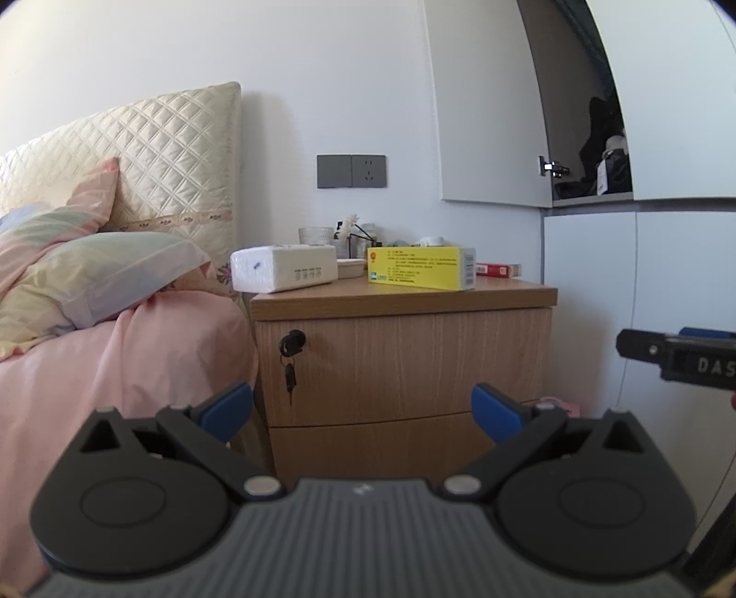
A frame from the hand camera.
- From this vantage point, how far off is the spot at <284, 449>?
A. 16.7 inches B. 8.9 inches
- A. 16.7 inches
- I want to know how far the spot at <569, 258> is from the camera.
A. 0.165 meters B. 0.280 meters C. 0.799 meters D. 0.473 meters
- C. 0.799 meters
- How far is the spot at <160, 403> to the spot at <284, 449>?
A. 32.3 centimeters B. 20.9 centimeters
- B. 20.9 centimeters
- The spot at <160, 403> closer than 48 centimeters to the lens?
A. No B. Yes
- B. Yes
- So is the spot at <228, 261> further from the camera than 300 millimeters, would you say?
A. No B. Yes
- B. Yes
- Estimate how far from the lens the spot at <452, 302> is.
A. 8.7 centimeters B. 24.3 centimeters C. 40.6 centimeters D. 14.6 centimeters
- C. 40.6 centimeters
